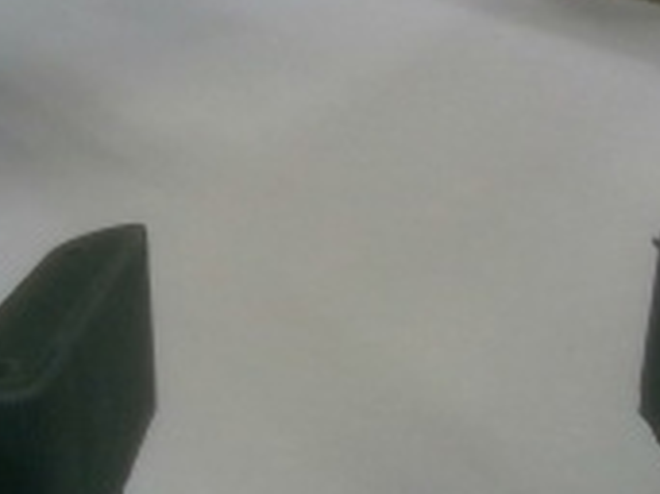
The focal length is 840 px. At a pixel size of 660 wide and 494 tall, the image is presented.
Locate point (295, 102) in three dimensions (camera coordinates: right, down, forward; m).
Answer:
(-0.012, -0.050, 0.287)

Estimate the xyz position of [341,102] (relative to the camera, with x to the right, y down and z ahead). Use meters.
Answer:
(0.004, -0.049, 0.283)

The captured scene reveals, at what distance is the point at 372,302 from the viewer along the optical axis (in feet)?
0.70

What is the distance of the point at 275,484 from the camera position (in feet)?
0.59

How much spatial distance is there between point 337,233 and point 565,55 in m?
0.11

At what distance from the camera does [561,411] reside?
182mm

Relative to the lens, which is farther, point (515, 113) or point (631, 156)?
point (515, 113)

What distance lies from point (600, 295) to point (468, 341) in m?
0.03

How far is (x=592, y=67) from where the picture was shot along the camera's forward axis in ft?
0.90

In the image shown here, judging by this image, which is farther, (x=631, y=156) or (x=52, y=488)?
(x=631, y=156)

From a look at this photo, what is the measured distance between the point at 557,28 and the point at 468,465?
0.580 ft

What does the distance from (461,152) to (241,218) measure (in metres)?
0.07

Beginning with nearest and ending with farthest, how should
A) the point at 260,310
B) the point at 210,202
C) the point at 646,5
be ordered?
the point at 260,310 < the point at 210,202 < the point at 646,5

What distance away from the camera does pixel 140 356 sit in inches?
3.81

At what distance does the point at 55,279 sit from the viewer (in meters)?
0.09

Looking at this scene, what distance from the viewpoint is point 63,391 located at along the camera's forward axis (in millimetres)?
73

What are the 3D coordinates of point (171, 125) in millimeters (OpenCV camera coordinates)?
(-55, -42, 290)

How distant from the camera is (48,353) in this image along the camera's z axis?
0.07m

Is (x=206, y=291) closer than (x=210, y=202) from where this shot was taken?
Yes

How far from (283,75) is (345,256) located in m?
0.10

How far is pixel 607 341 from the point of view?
0.632 feet

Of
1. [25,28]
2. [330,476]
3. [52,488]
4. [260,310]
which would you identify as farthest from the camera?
[25,28]

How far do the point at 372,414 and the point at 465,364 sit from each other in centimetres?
2.5
